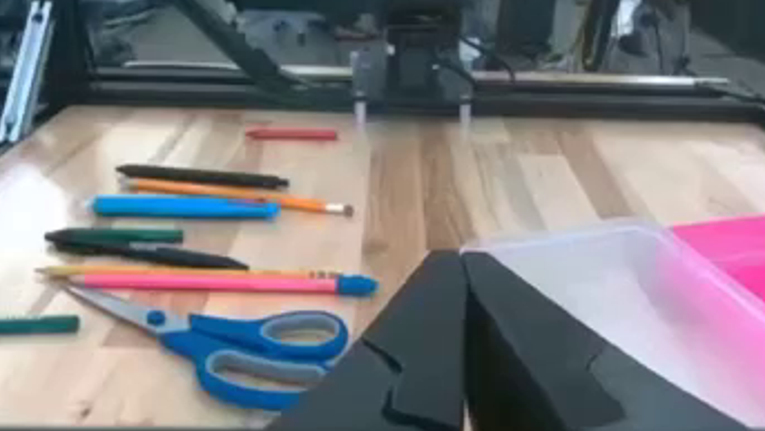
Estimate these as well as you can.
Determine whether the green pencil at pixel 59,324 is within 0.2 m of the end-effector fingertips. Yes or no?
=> no
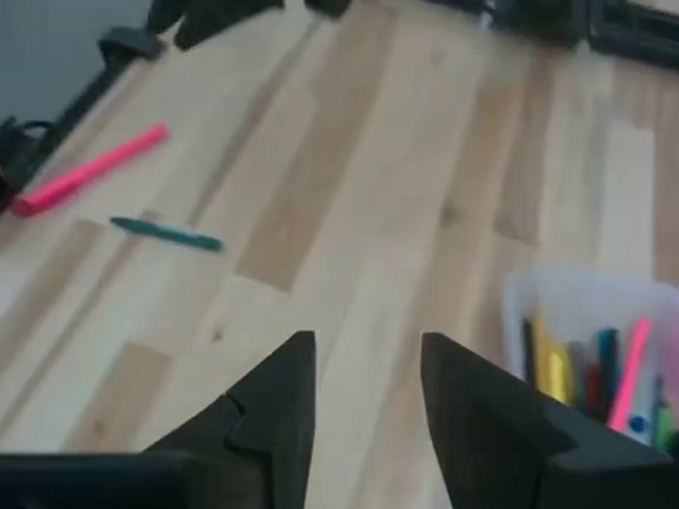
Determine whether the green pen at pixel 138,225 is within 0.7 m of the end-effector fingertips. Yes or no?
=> yes
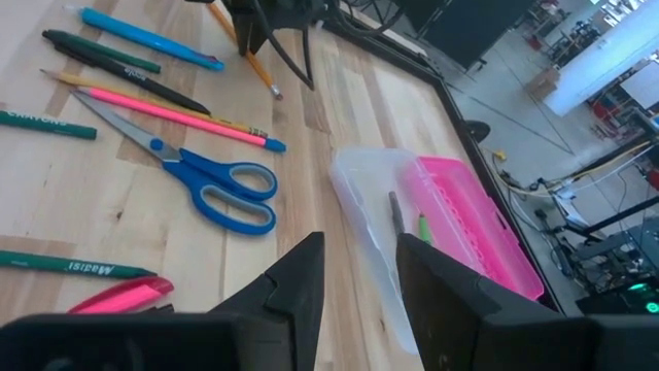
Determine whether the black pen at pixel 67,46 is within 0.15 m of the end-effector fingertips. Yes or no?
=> no
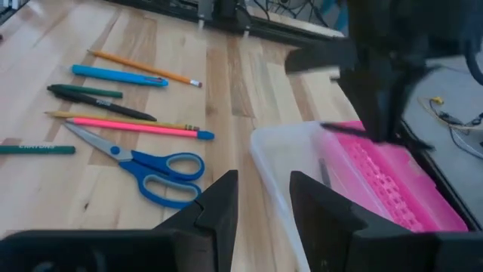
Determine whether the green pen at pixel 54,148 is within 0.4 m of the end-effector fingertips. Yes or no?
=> yes
